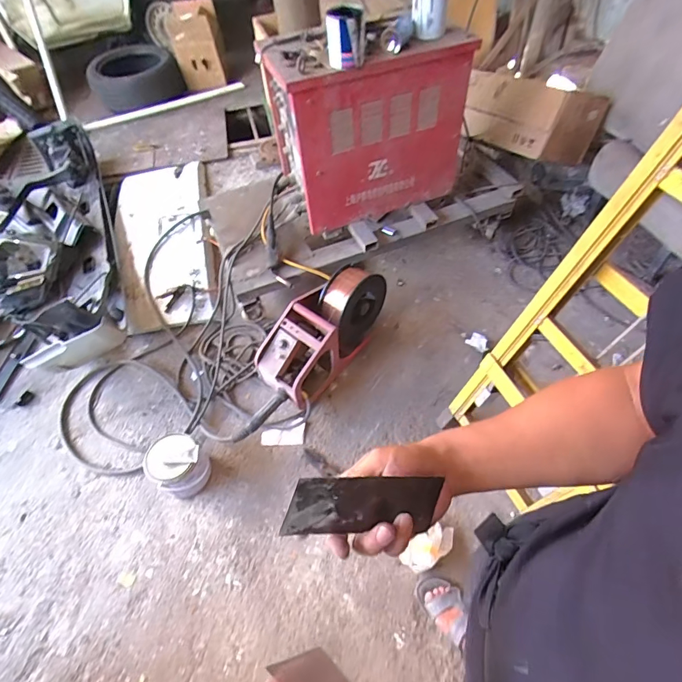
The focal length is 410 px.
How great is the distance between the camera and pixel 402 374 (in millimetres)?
1554

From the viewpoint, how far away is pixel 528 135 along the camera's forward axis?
5.780 feet

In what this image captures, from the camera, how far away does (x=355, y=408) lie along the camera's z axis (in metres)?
1.492

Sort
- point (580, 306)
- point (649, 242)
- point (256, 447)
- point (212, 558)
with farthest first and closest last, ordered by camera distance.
point (649, 242) > point (580, 306) > point (256, 447) > point (212, 558)

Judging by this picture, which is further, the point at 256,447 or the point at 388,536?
the point at 256,447

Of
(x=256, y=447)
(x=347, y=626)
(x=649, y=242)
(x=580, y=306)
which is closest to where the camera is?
(x=347, y=626)

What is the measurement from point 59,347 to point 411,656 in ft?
4.699

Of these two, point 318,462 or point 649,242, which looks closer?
point 318,462

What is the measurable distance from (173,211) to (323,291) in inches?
50.63

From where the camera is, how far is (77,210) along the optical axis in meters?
2.193

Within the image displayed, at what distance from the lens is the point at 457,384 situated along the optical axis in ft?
4.865

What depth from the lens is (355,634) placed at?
42.92 inches

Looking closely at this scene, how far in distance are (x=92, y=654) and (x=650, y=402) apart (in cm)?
146.9

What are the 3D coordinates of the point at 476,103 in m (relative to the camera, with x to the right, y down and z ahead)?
(0.673, -1.174, 2.010)

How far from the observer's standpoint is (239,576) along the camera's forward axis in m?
1.189

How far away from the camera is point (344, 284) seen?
1428 millimetres

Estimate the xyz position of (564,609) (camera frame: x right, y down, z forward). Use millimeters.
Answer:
(145, 174, 263)

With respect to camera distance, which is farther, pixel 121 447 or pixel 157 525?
pixel 121 447

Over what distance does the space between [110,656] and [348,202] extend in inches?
64.77

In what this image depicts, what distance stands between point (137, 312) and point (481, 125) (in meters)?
1.841

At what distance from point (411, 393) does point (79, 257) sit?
1.672m

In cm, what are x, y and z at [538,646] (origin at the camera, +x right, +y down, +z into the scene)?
(12.9, 20.0, 26.5)

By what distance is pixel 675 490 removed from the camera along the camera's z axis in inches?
8.53
